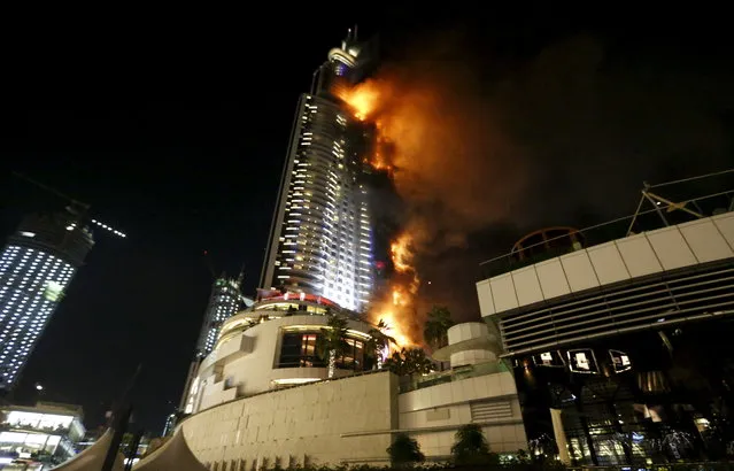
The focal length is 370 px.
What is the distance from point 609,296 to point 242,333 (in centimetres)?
5196

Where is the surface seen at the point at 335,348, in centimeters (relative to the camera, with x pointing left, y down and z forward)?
(410, 1497, 4881)

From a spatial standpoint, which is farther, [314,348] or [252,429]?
[314,348]

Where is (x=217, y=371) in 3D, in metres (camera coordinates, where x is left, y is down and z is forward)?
(23.82, 21.72, 58.88)

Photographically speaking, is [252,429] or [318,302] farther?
[318,302]

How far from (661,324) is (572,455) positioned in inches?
301

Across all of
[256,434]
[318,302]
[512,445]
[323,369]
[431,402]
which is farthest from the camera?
[318,302]

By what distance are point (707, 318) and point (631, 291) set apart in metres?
2.88

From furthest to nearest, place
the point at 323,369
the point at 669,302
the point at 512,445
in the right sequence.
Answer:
the point at 323,369 > the point at 512,445 > the point at 669,302

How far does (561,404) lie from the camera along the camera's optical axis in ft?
64.3

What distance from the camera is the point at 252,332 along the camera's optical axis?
58.0 metres

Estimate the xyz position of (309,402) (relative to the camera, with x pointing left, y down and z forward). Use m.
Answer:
(5.12, 14.90, 32.91)

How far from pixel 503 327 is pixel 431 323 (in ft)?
81.4

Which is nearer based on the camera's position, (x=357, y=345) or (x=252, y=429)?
(x=252, y=429)

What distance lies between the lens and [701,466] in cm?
955

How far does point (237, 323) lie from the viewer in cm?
6556

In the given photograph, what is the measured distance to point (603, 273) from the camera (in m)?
18.8

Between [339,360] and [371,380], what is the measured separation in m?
26.1

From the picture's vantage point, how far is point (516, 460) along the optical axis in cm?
1892

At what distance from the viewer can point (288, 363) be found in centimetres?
5331

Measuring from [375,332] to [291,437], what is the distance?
27.5 m

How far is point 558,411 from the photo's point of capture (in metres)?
17.2

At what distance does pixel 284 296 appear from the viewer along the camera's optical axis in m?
72.8
